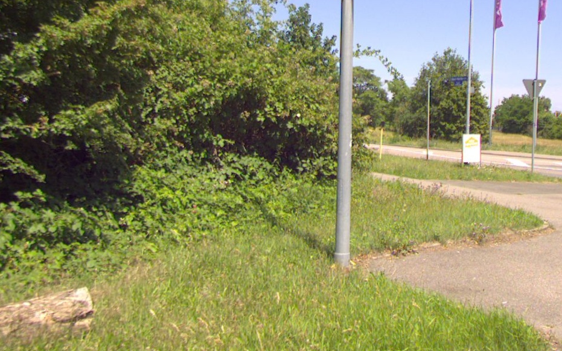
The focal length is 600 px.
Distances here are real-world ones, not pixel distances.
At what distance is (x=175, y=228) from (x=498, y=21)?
36.0 meters

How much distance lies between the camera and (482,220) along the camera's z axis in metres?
8.16

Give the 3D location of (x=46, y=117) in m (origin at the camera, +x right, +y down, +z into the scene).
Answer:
(-2.76, -0.67, 7.20)

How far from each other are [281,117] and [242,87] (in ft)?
3.07

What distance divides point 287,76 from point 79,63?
18.1ft

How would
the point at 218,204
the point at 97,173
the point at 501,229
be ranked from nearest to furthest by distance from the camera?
the point at 501,229
the point at 218,204
the point at 97,173

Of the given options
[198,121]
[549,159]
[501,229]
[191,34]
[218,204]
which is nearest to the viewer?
[501,229]

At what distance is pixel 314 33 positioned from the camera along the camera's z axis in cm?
2767

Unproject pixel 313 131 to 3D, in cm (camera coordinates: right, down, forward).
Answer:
(67, -86, 1211)

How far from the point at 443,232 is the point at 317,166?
4916 millimetres

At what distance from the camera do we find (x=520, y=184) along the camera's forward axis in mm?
15577

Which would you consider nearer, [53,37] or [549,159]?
[53,37]

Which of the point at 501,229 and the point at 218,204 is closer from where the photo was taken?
the point at 501,229

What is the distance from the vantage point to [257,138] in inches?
474

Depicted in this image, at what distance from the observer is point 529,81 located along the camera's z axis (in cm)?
1831

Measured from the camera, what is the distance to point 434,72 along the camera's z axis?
2997 inches

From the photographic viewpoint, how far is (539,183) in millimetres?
16087

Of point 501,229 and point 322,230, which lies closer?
point 322,230

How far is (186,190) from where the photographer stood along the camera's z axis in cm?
1004

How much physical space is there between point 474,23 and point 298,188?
42.0ft

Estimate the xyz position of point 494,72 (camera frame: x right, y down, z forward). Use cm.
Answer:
(1428, -667, 3913)

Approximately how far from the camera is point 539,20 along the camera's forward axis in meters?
35.6

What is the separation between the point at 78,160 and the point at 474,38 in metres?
13.7
